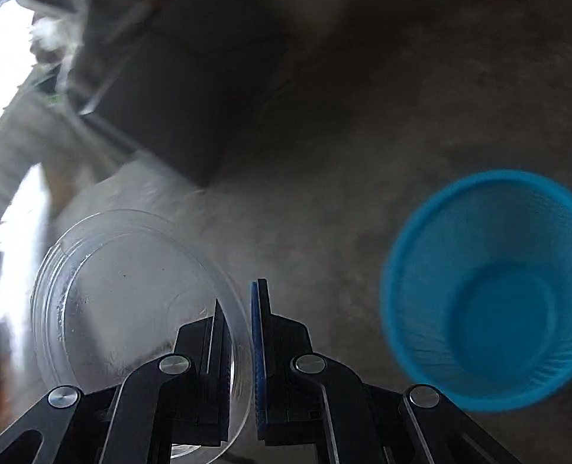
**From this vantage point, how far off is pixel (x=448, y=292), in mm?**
465 mm

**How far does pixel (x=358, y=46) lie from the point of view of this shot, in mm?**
901 mm

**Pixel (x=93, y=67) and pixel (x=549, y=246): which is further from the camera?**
pixel (x=93, y=67)

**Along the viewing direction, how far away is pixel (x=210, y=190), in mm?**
987 mm

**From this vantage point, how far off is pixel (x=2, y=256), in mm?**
404 mm

